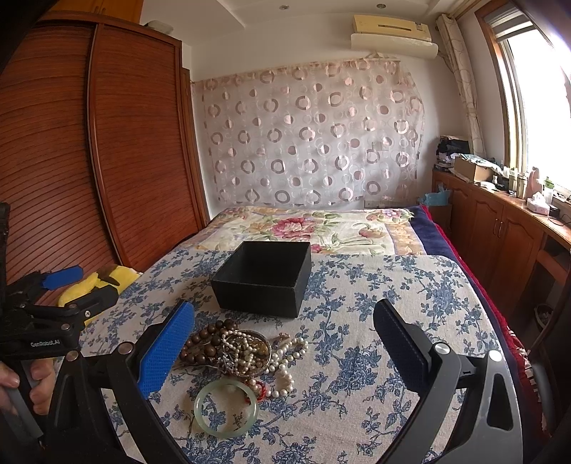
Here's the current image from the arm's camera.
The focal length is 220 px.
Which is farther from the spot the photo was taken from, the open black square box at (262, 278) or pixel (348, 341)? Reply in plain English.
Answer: Comparing how far the open black square box at (262, 278) and pixel (348, 341) are from the camera, the farther is the open black square box at (262, 278).
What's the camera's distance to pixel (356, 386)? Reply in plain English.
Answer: As far as I can tell, pixel (356, 386) is 19.0 centimetres from the camera.
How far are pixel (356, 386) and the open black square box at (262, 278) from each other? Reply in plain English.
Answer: From pixel (356, 386) to the open black square box at (262, 278) it is 24.6 centimetres.
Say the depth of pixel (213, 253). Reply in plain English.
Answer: Looking through the camera, pixel (213, 253) is about 50.5 centimetres away.
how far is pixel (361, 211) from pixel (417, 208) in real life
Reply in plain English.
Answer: Pixel (417, 208) and pixel (361, 211) sit about 41.7 centimetres from each other.
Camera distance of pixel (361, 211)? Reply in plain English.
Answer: The camera is separated from pixel (361, 211) by 140.7 centimetres.
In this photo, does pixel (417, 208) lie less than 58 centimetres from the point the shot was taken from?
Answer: No.
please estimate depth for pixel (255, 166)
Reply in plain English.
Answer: The depth of pixel (255, 166) is 220.6 centimetres.
